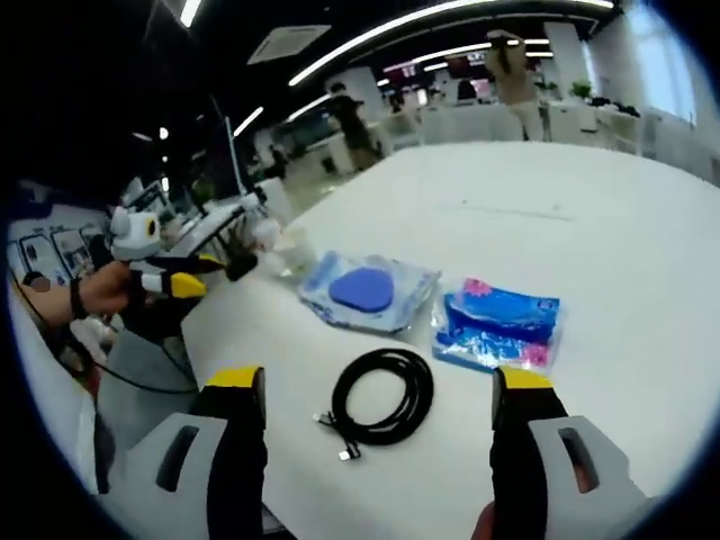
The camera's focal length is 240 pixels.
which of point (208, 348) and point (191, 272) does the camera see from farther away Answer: point (208, 348)
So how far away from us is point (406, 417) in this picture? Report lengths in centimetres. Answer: 18.0
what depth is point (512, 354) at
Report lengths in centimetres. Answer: 19.0
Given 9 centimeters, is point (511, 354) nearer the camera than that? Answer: No.
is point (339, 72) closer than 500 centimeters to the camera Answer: Yes.
